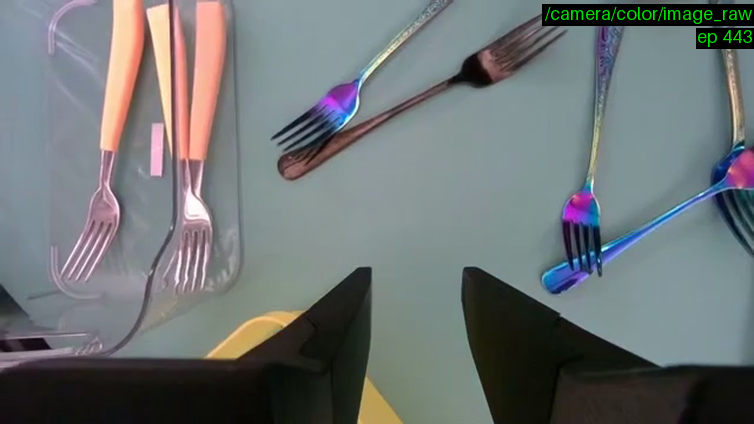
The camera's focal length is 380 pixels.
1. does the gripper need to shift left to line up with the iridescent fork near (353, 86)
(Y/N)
Y.
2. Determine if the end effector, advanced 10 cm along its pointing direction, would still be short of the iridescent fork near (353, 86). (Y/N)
Y.
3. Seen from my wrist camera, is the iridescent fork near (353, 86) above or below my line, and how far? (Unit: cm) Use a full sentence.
In the wrist view, the vertical jog that puts the tool tip in line with the iridescent fork near (353, 86) is 4.9 cm up.
